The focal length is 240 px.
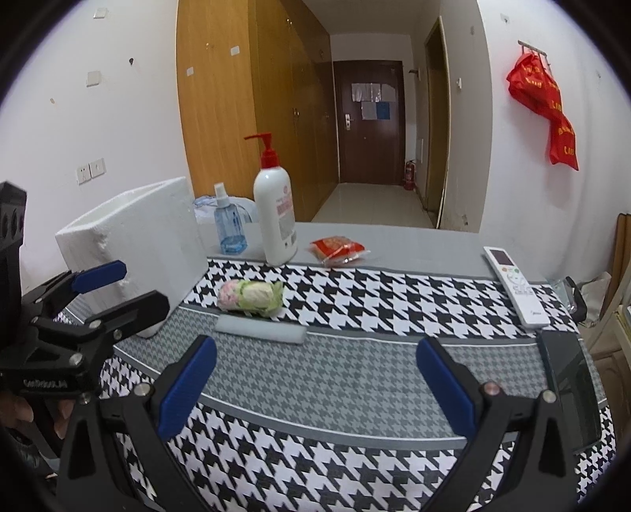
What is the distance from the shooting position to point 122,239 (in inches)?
7.86

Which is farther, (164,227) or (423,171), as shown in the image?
(423,171)

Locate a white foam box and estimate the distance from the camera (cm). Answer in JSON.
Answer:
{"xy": [134, 244], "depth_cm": 21.9}

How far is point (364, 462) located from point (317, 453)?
3.7 cm

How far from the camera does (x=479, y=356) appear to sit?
197mm

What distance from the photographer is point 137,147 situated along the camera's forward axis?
969 mm

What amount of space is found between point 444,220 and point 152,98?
2334mm

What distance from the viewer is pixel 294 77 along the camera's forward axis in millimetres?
1543

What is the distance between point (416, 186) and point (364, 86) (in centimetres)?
169.6

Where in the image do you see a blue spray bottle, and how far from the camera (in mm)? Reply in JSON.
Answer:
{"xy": [228, 226], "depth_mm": 392}

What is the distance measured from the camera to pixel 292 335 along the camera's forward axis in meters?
0.241

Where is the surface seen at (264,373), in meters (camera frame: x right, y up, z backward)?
(-0.050, -0.101, -0.212)

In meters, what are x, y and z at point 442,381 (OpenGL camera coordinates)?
(0.050, -0.045, -0.079)

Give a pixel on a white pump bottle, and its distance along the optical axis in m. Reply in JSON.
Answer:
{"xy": [275, 221], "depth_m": 0.331}

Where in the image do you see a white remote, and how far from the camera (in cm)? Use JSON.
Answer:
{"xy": [514, 285], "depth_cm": 25.0}

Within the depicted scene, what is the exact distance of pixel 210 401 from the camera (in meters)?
0.185

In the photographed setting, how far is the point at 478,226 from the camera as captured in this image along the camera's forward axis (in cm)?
109.9

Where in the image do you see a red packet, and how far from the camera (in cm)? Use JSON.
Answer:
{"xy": [339, 249], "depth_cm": 34.9}

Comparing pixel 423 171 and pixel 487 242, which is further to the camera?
pixel 423 171

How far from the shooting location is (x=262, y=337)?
0.247 m

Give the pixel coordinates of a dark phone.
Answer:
(568,378)

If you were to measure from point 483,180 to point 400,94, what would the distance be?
8.875ft

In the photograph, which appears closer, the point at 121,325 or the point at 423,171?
the point at 121,325
